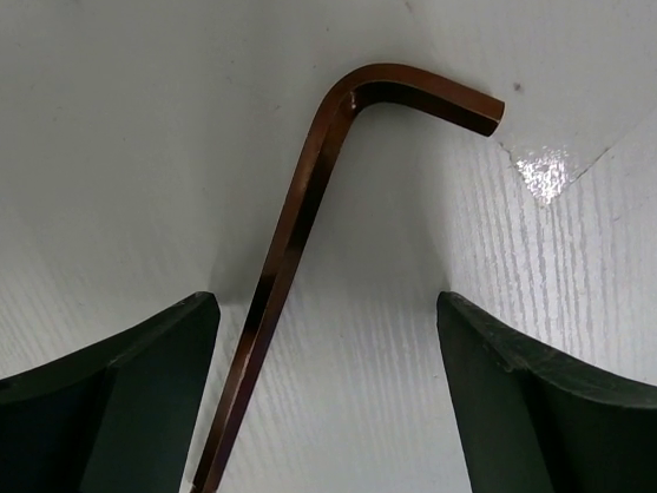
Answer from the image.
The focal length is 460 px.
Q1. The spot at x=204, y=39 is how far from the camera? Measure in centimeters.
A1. Roughly 13 cm.

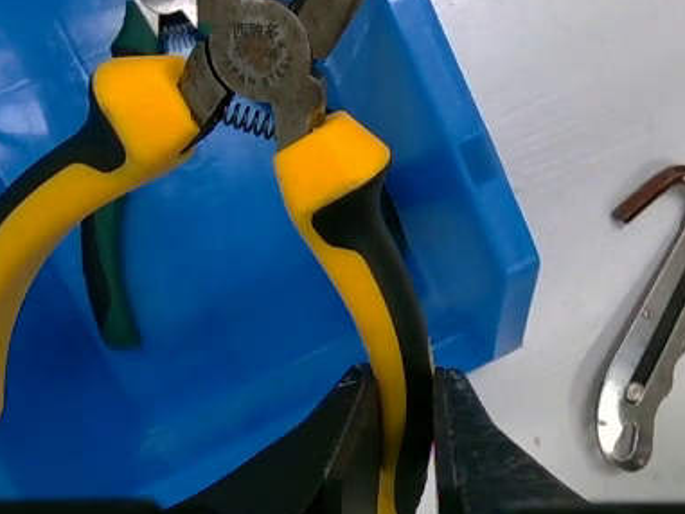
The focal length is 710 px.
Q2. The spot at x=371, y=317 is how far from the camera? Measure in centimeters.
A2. Roughly 12 cm.

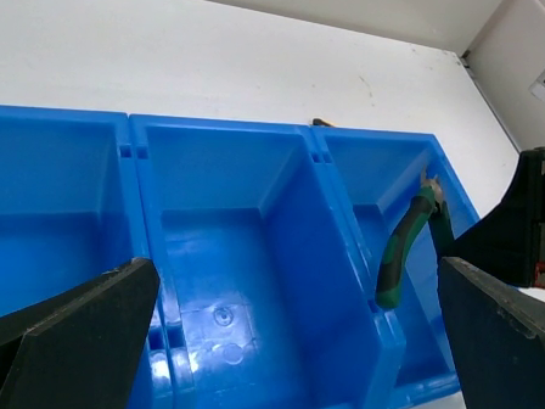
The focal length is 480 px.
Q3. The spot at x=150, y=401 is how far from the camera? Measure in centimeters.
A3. Roughly 26 cm.

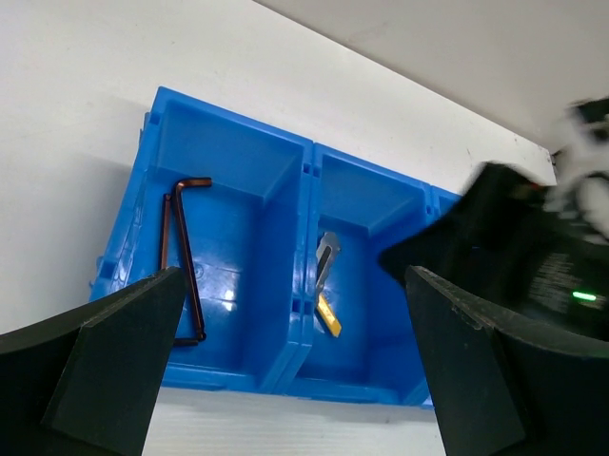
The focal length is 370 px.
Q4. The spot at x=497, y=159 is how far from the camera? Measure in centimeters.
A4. Roughly 72 cm.

